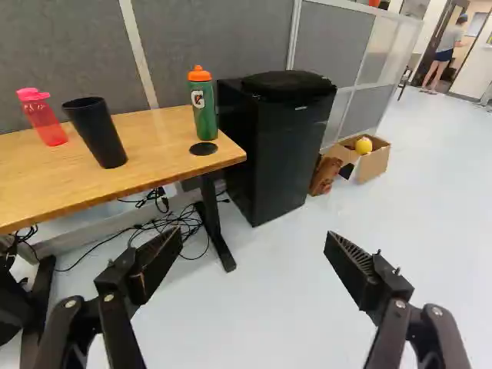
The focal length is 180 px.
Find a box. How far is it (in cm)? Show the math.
Position in the image: (366, 167)
Endpoints: (350, 137), (371, 178)
Size in pixels = √((371 - 350)² + (178 - 137)²) = 46 px
Actual size ≈ 42.0 cm
Distance = focal length × actual size / size in pixels = 180 × 42.0 / 46 = 164.3 cm
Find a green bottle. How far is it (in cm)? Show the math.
Position in the image: (198, 77)
Endpoints: (192, 104), (213, 101)
Size in pixels = √((213 - 192)² + (104 - 101)²) = 21 px
Actual size ≈ 6.4 cm
Distance = focal length × actual size / size in pixels = 180 × 6.4 / 21 = 54.9 cm
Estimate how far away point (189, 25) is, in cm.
76.0
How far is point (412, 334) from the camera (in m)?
0.102
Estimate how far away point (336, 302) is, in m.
0.859
